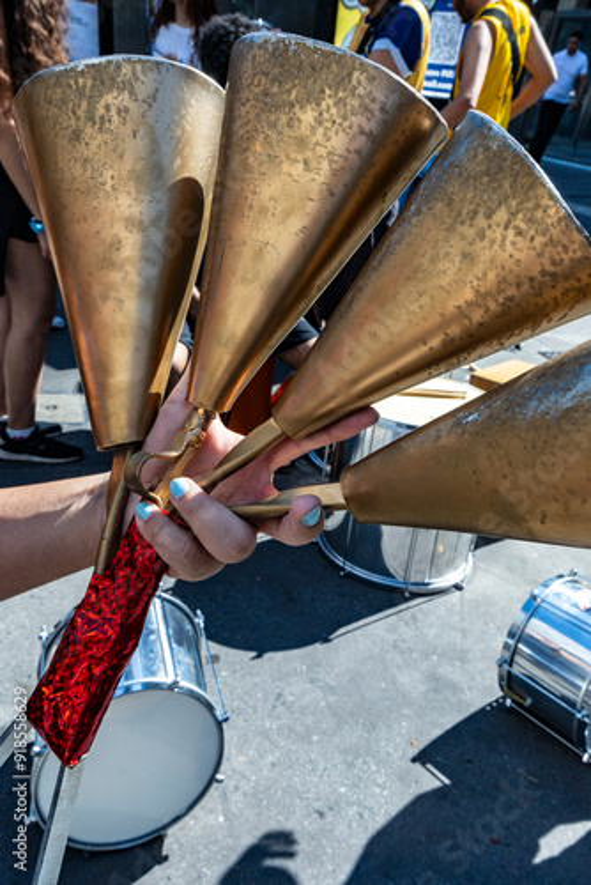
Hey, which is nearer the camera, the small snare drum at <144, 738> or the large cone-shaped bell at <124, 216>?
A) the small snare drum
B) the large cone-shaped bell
B)
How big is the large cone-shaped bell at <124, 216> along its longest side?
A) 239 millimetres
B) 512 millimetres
A)
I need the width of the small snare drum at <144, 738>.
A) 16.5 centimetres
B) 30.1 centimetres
B)
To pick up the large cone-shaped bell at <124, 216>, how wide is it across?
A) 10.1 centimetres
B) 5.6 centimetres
A)
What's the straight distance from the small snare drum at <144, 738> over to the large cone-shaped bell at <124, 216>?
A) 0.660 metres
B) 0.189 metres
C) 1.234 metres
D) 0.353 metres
A)
